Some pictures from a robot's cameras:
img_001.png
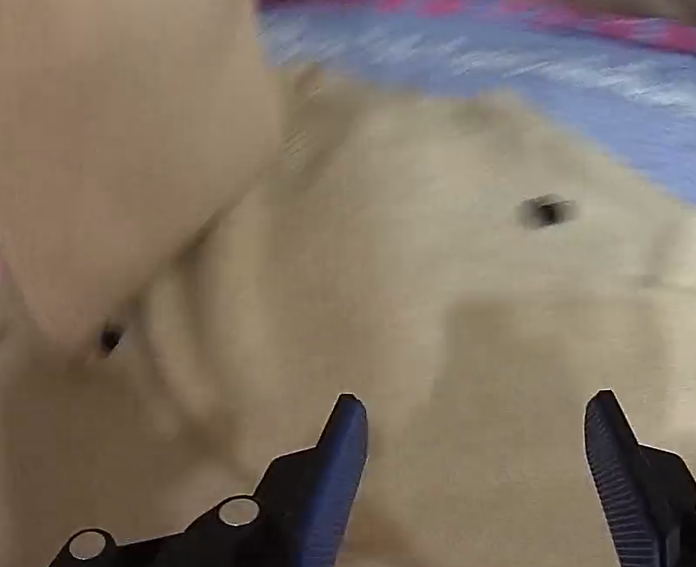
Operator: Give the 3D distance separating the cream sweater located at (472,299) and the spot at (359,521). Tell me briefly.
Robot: About 11 cm, straight-line.
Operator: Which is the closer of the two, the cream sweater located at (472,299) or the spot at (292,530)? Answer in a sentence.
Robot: The spot at (292,530) is closer.
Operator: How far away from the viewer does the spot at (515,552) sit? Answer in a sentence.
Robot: The camera is 19 cm from the spot at (515,552).
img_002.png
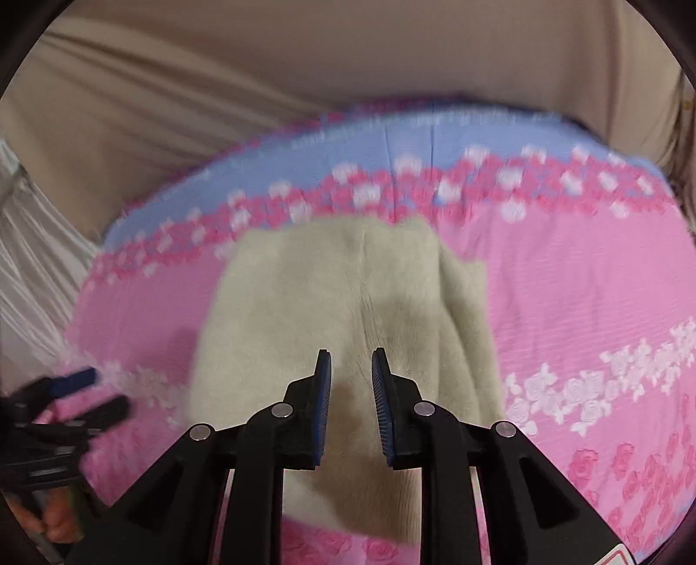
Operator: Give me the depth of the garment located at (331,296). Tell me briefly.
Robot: Maybe 19 cm.
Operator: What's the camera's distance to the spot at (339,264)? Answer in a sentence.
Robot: I'd say 21 cm.
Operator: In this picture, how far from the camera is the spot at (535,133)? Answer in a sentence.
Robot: The spot at (535,133) sits about 31 cm away.
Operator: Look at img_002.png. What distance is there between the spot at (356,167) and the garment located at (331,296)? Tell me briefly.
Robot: Best guess: 26 cm.
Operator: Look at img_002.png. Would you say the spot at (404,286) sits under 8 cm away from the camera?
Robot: No
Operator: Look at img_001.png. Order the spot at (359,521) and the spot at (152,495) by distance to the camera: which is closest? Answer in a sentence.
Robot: The spot at (359,521) is closest.
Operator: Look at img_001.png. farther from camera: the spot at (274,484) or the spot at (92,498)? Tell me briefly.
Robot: Probably the spot at (92,498).
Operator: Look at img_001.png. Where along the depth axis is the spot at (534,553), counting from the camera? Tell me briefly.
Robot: Looks like 18 cm.
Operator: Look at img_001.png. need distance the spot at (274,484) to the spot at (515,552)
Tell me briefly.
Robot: About 14 cm.
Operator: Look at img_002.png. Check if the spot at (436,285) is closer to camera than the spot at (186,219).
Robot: Yes
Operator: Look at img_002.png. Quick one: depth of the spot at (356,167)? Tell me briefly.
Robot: Depth: 37 cm.
